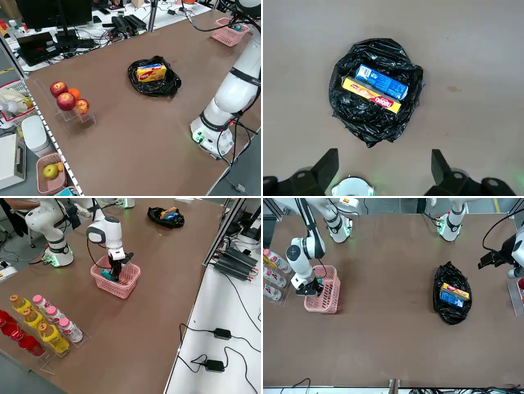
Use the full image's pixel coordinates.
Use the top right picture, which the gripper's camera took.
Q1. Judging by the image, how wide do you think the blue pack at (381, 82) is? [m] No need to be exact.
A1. around 0.05 m

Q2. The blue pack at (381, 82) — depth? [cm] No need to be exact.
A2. around 53 cm

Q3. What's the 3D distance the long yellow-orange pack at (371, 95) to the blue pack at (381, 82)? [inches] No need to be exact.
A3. around 2 in

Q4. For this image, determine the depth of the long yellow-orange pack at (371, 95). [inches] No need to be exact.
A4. around 20 in

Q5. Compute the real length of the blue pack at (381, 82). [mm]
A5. around 185 mm

